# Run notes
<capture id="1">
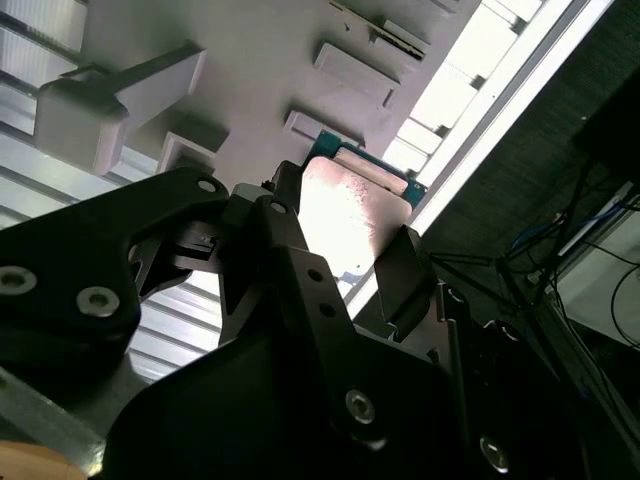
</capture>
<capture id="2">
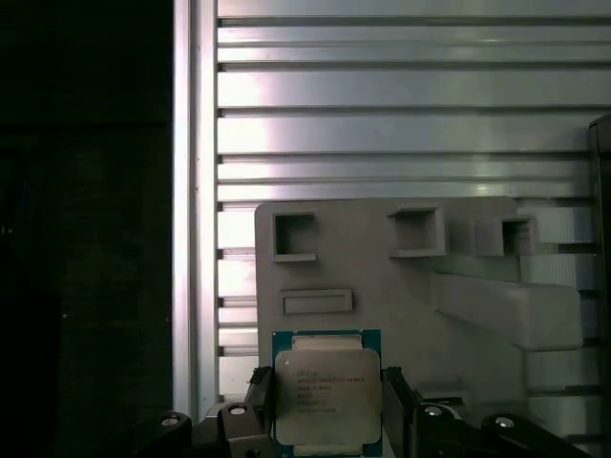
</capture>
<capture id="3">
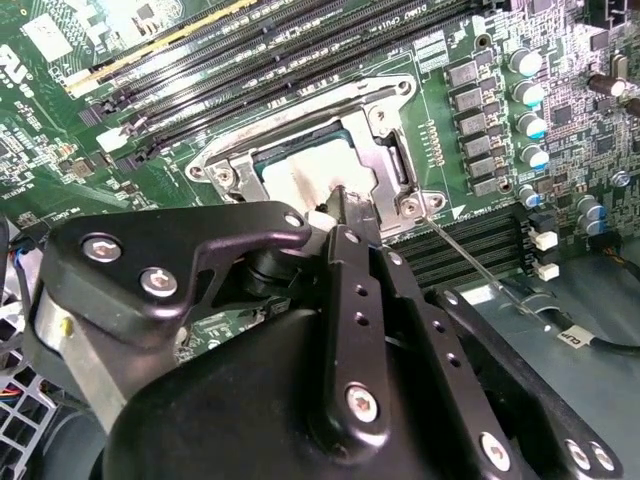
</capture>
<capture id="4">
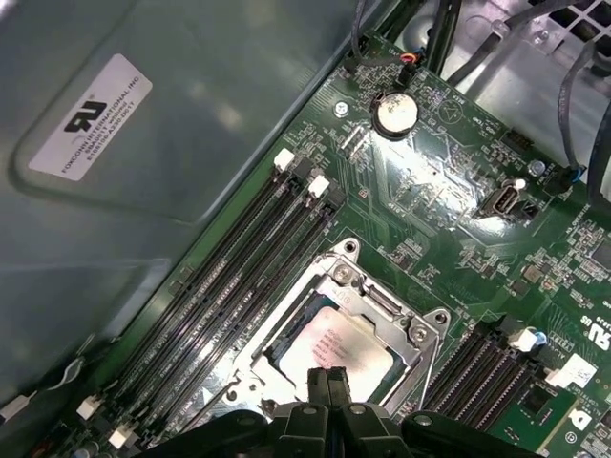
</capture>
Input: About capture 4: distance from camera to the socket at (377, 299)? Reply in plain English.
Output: 181 millimeters or so.
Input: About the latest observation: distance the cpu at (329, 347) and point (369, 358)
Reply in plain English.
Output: My estimate is 19 millimeters.
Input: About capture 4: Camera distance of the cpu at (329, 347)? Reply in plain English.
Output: 179 millimeters.
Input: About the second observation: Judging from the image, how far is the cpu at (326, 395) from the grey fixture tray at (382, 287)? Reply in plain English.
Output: That's roughly 167 millimeters.
